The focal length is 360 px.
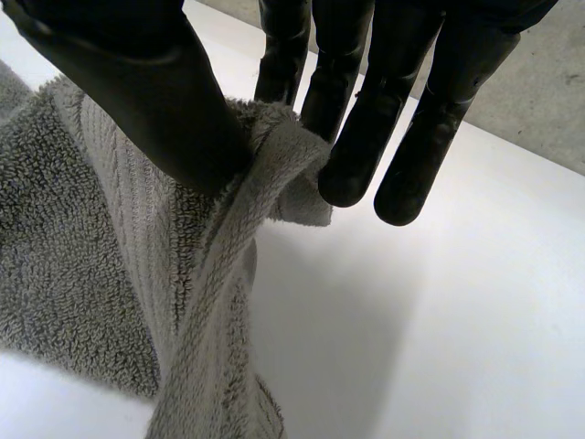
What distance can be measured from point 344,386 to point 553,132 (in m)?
0.503

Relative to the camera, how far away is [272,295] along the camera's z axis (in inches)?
10.79

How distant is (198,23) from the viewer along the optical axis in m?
0.646

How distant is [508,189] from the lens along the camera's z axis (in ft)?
1.451

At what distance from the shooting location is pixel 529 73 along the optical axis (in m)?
0.501

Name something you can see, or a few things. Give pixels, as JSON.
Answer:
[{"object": "towel", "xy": [110, 238]}]

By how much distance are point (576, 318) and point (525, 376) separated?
0.299 feet

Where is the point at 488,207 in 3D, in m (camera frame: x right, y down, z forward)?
(0.226, -0.011, 0.405)

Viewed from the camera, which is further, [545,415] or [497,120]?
[497,120]

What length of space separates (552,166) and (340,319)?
445mm

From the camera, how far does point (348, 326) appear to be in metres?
0.270

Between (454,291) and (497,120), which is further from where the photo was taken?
(497,120)

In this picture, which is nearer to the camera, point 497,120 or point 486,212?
point 486,212

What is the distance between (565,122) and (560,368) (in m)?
0.387

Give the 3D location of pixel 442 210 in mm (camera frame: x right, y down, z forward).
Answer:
(165, -6, 386)

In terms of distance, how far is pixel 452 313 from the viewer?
0.970ft

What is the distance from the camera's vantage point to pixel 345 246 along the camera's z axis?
32.6 cm

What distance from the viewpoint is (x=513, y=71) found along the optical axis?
510 millimetres
